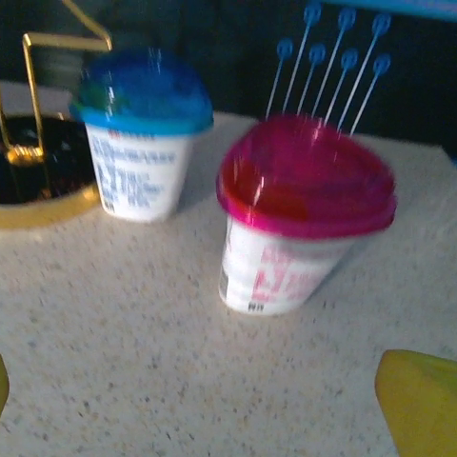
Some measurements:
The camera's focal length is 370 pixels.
Camera distance of the blue-lidded cup at (142, 104)?
[1] 17 centimetres
[2] 24 centimetres
[2]
Tell me if the blue-lidded cup at (142, 104) would slide into a 15 centimetres opening without touching the sides.
[1] Yes
[2] No
[1]
